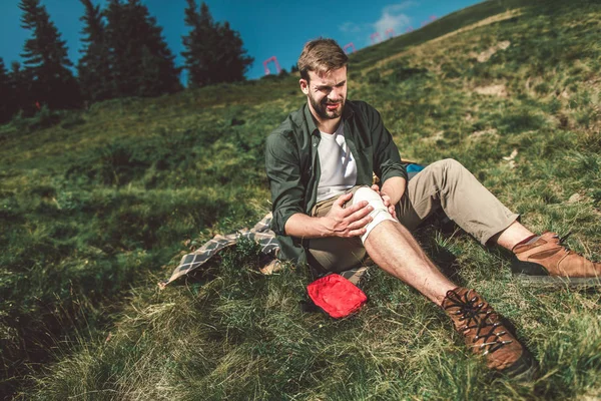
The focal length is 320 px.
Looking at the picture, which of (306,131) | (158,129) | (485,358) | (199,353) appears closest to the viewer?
(485,358)

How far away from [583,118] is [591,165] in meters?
1.57

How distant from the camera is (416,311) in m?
1.86

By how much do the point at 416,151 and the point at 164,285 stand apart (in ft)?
14.7

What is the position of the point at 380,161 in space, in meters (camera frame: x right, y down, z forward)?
(0.69, -0.34, 2.79)

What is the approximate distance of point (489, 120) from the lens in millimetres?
5523

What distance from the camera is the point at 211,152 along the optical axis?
8258mm

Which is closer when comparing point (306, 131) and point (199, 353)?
point (199, 353)

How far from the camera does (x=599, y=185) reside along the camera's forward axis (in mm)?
2756

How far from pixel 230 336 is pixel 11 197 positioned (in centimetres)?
602

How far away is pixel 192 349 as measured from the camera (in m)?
2.04

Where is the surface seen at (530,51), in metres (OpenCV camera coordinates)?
(5.12, -3.31, 7.14)

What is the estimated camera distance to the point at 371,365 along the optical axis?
1.66 m

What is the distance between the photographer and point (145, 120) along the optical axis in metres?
16.5

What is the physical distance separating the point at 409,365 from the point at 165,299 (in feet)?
6.41

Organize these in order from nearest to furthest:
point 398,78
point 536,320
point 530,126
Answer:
point 536,320 < point 530,126 < point 398,78

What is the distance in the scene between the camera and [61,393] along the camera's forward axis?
1.94m

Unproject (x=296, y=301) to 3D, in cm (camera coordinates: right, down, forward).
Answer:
(-3, 73, 231)

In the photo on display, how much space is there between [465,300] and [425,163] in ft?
11.2

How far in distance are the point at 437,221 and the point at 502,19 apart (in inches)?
555

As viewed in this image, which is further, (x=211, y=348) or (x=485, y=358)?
(x=211, y=348)

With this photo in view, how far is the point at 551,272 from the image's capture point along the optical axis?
5.83 feet

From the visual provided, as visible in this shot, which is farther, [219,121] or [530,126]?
[219,121]
